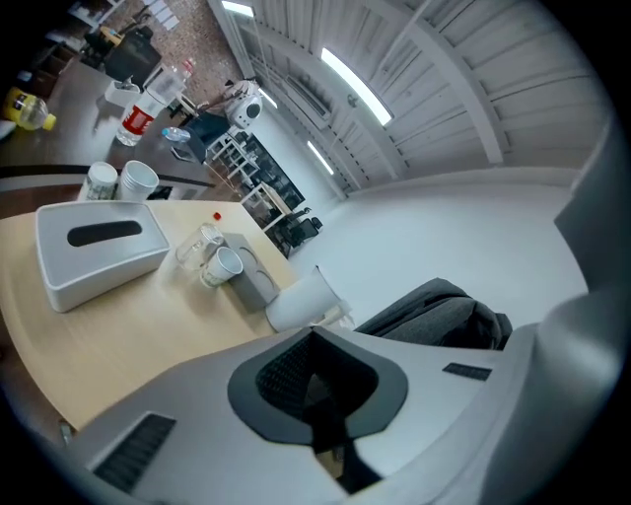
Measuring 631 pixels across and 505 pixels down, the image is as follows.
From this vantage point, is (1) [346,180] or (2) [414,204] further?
(1) [346,180]

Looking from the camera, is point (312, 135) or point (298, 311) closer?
point (298, 311)

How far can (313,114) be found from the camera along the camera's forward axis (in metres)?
2.852

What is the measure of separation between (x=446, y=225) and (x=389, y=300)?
30.71 inches

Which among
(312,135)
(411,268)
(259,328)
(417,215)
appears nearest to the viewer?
(259,328)

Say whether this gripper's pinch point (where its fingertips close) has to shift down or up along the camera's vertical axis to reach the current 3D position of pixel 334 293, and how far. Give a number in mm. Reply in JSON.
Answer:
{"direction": "down", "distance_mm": 74}

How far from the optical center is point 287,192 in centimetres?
449.0

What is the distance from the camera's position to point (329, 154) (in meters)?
4.186

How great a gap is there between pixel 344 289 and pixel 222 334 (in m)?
1.111

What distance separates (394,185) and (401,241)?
5.361 ft

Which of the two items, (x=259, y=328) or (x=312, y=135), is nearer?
(x=259, y=328)

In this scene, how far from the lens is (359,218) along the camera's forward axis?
8.015ft

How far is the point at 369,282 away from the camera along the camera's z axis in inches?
43.75

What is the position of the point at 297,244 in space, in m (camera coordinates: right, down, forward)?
(-0.324, -0.095, 3.306)

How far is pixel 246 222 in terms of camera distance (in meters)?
0.779

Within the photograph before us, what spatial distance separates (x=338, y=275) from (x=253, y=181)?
416.7 cm

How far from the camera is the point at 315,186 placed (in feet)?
14.749

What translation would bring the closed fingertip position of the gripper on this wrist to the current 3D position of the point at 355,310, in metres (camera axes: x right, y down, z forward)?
(0.298, 0.381, 0.867)

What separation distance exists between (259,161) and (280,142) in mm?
866

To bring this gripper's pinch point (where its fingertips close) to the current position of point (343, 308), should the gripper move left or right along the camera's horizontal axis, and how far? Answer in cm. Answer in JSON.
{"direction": "right", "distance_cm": 9.7}

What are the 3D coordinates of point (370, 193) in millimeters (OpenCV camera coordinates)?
(1373, -1283, 3248)

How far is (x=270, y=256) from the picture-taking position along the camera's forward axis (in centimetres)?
77.1

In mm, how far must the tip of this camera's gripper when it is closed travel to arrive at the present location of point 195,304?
293

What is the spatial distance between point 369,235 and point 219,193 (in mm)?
2634

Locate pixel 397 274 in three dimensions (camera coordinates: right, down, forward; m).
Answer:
(0.614, 0.188, 0.967)

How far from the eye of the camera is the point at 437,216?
3.590 ft

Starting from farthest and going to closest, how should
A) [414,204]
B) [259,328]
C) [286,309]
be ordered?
[414,204], [286,309], [259,328]
